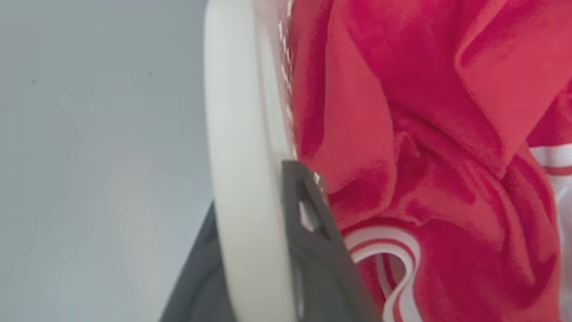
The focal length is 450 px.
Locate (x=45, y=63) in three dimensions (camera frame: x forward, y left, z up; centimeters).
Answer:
(23.3, 13.0, 5.2)

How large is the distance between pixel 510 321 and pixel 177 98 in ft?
0.574

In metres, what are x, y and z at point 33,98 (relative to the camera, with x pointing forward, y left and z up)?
(0.234, 0.137, 0.033)

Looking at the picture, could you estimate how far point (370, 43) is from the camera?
5.43 inches

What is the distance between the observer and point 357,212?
14.5 centimetres

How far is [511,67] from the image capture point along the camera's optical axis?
133 mm

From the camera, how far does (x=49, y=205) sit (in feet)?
0.780

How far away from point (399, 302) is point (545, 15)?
0.102 meters

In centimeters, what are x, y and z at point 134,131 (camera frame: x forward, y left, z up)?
(23.5, 8.1, 1.5)

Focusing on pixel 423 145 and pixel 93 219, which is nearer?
pixel 423 145

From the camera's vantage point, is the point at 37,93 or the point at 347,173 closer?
the point at 347,173

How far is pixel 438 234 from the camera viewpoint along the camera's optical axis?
15.8 cm

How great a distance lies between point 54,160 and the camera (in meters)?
0.236

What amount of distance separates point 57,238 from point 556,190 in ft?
0.758

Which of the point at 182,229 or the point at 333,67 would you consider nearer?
the point at 333,67

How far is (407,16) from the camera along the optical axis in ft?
0.438

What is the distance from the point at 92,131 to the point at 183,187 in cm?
5.8

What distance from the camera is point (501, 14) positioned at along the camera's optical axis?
5.19 inches

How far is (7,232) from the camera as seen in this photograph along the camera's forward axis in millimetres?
239

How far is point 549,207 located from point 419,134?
5.1 cm
